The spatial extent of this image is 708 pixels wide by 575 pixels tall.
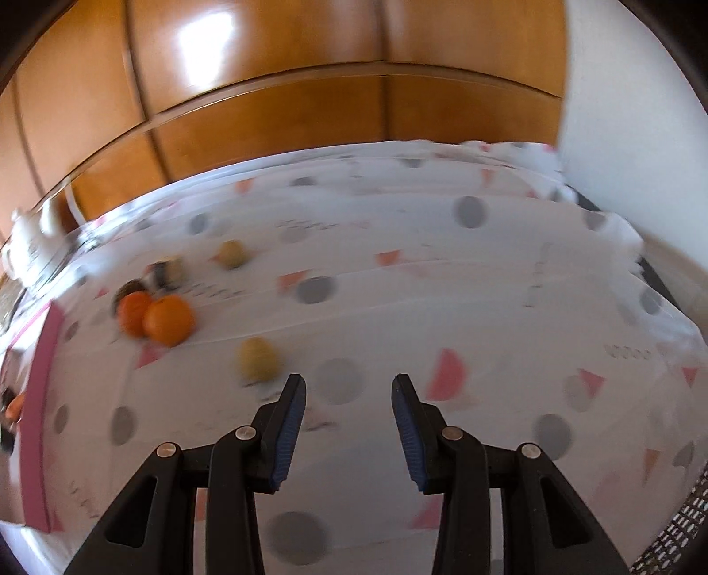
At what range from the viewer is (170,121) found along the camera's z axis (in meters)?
0.289

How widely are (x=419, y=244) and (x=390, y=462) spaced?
0.602 feet

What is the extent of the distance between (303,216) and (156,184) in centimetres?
32.9

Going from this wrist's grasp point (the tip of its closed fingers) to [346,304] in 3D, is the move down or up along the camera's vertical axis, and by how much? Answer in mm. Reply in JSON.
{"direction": "up", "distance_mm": 39}

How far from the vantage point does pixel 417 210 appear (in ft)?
0.779

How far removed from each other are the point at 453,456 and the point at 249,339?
0.427 ft

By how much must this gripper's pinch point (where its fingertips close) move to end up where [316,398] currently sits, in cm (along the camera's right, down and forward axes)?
(-1.9, 1.6, 2.0)

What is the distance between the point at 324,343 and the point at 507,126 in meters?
0.494

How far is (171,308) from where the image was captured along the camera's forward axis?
169mm

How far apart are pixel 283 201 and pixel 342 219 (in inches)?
3.02

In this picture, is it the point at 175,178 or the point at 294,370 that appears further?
the point at 175,178

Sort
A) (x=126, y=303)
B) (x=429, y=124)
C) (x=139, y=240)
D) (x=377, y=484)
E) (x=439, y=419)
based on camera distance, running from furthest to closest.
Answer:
(x=429, y=124)
(x=139, y=240)
(x=126, y=303)
(x=377, y=484)
(x=439, y=419)

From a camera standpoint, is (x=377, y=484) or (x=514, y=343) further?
(x=514, y=343)

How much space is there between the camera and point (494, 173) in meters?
0.287

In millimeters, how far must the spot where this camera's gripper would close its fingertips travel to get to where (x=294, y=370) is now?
48

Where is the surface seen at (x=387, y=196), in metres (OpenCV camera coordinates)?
(0.038, -0.107, 0.245)

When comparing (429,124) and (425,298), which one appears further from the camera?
(429,124)

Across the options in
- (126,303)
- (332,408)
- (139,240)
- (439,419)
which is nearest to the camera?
(439,419)

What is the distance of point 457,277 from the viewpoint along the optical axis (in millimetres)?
203

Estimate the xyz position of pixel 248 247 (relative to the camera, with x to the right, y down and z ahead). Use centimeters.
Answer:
(-10.0, -6.0, 25.6)

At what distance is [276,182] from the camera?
0.291 meters

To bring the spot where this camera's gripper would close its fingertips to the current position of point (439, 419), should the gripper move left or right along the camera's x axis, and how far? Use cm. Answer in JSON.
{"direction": "right", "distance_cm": 3.0}

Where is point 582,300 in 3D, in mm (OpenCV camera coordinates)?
(207, -6, 175)

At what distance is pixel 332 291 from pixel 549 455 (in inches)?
7.34

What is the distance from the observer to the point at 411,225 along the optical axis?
0.804ft

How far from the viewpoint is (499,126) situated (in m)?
0.349

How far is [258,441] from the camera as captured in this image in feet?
0.237
